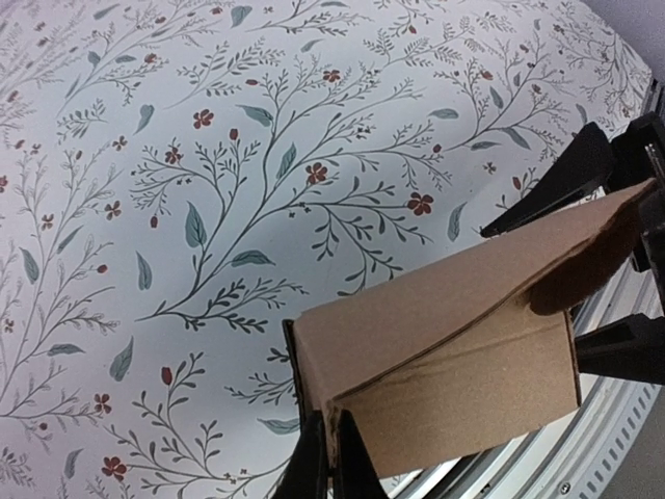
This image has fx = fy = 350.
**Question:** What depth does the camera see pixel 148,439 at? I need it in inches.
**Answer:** 7.2 in

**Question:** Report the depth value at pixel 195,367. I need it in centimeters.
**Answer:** 19.8 cm

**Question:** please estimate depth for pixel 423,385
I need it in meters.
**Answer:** 0.107 m

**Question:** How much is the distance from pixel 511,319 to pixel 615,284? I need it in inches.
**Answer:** 8.6 in

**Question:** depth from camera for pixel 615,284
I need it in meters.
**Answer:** 0.235 m

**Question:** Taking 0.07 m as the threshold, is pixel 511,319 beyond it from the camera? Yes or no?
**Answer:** yes

